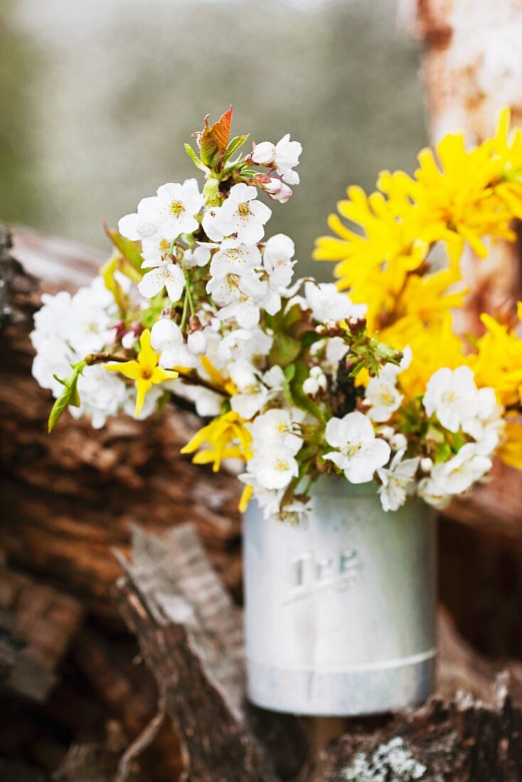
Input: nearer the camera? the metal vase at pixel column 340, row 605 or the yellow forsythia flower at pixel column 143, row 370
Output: The yellow forsythia flower is in front.
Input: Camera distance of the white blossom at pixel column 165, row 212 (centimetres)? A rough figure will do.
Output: Approximately 47 centimetres.
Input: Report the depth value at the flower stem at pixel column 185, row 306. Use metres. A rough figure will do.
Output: The camera is 0.49 metres from the flower stem at pixel column 185, row 306.
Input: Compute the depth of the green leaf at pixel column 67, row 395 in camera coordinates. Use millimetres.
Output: 489 millimetres, roughly.
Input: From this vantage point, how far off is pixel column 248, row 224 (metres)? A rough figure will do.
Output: Estimated at 0.47 metres.
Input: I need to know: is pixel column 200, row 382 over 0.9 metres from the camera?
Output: no
